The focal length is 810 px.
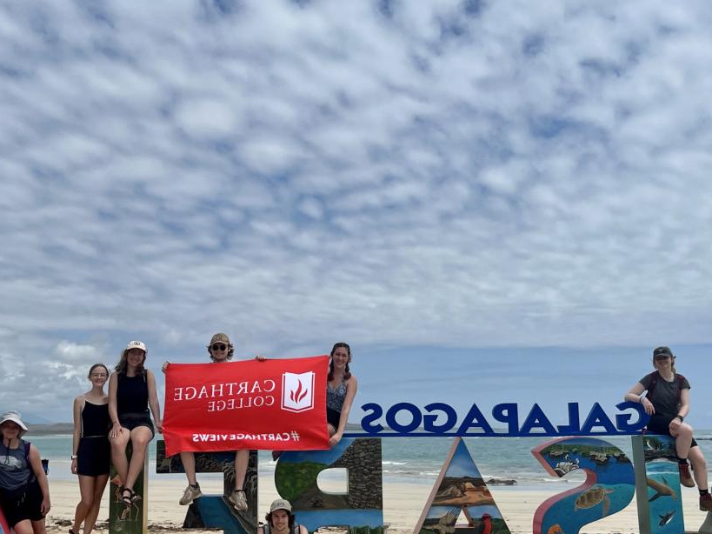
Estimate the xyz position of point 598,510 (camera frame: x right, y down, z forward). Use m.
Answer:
(2.34, 2.37, 8.02)

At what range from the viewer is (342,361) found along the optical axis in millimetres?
7700

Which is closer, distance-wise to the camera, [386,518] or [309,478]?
[309,478]

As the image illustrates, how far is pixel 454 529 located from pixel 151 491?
19.8 meters

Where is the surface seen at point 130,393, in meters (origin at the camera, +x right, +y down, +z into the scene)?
(-2.07, 1.17, 7.33)

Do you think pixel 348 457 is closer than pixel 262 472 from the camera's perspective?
Yes

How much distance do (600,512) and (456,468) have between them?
56.8 inches

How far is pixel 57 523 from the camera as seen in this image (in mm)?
15650

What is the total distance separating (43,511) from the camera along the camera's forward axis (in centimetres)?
764

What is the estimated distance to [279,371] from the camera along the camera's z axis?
7.70m

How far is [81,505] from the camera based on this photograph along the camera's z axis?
7.63m

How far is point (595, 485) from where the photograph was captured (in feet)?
26.4

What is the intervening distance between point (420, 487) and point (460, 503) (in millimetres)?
18991

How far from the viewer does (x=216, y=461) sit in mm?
7646

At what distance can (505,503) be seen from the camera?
22.1 m

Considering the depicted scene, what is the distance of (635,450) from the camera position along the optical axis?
8.19 meters

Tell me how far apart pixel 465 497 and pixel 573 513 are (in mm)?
1046

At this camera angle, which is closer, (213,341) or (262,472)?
(213,341)

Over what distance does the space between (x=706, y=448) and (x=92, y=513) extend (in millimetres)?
66776

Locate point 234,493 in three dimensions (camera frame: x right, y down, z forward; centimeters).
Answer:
(-114, 212, 748)

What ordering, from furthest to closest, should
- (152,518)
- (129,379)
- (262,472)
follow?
(262,472) > (152,518) > (129,379)

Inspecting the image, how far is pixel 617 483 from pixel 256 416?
3591mm

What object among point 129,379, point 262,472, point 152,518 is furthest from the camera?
point 262,472
